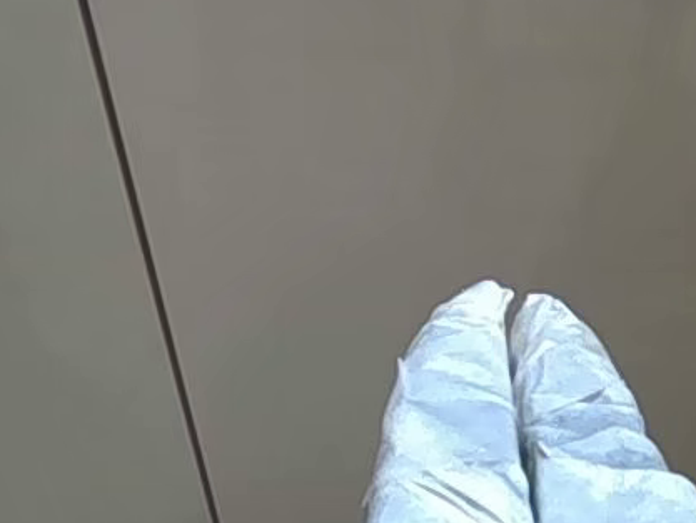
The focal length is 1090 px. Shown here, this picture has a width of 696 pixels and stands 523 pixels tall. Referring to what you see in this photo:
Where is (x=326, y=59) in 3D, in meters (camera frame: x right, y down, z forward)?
(-0.010, -0.097, 0.544)

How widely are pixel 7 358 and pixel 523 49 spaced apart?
343 millimetres

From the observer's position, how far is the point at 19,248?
23.65 inches

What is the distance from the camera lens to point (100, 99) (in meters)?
0.552

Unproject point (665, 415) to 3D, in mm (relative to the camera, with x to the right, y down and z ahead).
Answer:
(210, 101, 702)

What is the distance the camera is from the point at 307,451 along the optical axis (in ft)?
2.322

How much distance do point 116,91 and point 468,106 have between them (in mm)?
175

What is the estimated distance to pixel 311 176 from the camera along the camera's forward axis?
0.585m

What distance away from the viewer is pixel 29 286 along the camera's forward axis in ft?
2.022

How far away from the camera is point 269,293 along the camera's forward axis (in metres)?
0.629

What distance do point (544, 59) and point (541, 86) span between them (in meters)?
0.015

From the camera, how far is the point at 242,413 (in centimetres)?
68.4

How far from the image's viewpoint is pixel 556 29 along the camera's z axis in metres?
0.541

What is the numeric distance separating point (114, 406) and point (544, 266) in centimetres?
27.6

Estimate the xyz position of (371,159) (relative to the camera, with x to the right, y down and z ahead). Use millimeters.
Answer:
(13, -52, 579)

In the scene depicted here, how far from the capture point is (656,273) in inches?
24.98
